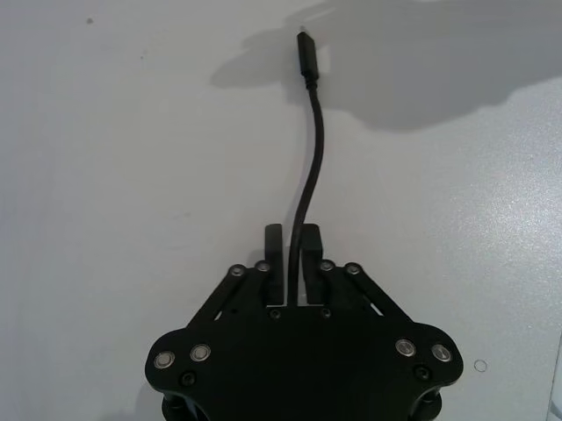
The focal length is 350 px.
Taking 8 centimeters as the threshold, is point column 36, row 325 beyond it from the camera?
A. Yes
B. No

A

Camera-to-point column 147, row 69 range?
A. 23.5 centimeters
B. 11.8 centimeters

A

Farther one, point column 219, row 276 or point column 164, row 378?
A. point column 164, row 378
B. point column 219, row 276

B

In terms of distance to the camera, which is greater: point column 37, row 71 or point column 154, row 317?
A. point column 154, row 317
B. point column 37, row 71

B

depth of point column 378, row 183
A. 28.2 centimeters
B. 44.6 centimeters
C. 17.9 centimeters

C

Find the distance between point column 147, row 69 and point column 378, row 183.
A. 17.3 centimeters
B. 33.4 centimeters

A

